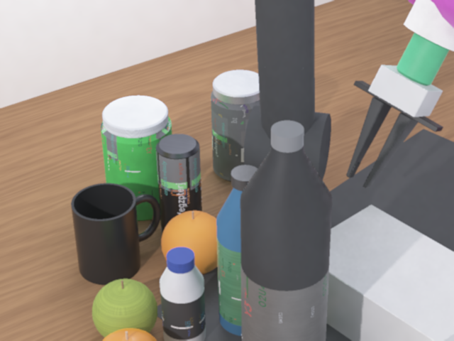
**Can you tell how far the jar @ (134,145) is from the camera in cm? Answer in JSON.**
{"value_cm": 129.9}

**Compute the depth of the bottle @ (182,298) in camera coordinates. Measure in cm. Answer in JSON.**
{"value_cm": 113.0}

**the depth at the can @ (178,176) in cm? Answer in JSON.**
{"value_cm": 127.0}

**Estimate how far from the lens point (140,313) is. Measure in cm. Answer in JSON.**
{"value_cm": 114.8}

